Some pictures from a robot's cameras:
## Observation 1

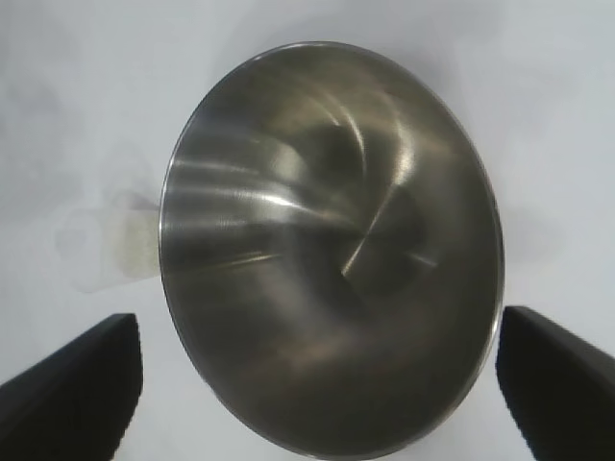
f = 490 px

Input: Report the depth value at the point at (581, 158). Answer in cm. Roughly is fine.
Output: 26 cm
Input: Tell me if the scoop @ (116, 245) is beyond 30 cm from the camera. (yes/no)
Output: Yes
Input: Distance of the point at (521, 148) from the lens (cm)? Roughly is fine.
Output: 27 cm
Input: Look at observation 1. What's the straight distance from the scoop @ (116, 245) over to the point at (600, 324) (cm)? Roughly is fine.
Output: 35 cm
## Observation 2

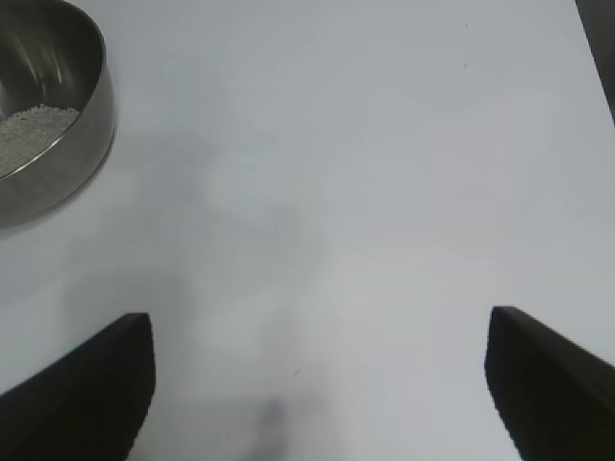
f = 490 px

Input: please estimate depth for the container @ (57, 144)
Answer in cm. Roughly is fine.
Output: 31 cm
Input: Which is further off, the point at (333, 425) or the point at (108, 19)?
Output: The point at (108, 19)
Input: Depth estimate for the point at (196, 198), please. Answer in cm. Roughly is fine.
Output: 38 cm
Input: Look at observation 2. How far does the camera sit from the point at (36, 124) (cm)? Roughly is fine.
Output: 42 cm
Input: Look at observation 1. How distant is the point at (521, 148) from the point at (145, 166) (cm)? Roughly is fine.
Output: 28 cm
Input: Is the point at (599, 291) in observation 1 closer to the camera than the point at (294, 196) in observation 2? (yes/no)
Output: Yes
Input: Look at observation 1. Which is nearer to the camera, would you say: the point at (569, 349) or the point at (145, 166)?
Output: The point at (569, 349)
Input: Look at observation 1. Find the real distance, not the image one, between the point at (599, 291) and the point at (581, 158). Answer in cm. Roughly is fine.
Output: 7 cm
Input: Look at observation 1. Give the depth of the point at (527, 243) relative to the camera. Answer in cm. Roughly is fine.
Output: 27 cm
